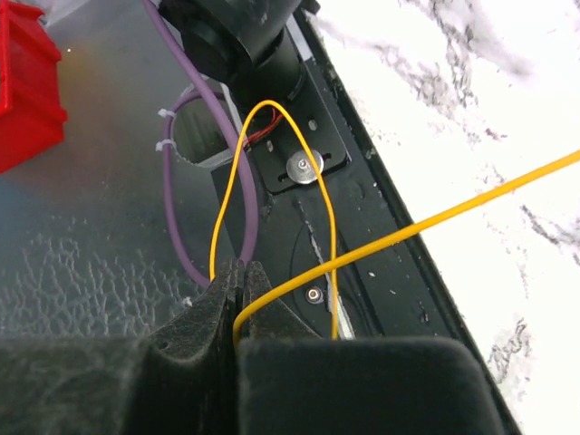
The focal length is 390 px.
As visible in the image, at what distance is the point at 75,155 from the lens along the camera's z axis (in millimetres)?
399

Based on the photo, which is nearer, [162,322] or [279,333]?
[279,333]

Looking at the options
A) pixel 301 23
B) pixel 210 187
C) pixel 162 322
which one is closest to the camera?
pixel 162 322

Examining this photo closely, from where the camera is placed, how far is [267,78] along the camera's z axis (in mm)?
308

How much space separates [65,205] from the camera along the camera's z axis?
38.3 centimetres

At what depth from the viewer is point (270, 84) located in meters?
0.32

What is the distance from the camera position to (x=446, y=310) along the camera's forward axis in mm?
265

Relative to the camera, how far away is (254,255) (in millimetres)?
309

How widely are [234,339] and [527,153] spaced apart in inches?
10.68

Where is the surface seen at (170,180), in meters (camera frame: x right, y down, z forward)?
(-0.109, -0.034, 0.352)

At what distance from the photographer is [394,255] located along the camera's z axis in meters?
0.28

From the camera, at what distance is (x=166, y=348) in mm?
68

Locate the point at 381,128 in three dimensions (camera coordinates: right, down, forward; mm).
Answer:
(71, -70, 314)

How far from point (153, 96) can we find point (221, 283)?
0.33 metres

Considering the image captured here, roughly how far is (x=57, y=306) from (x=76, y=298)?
0.02 meters

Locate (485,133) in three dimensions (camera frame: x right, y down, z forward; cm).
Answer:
(13.9, -6.0, 29.1)

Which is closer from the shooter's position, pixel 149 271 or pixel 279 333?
pixel 279 333

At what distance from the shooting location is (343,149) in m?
0.31

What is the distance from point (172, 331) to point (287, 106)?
28.1 centimetres

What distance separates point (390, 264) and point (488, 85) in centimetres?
15.2

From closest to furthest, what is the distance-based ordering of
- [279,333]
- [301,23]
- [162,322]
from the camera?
[279,333], [162,322], [301,23]

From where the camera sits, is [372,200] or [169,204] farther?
[169,204]

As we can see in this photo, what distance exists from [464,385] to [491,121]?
30.2cm
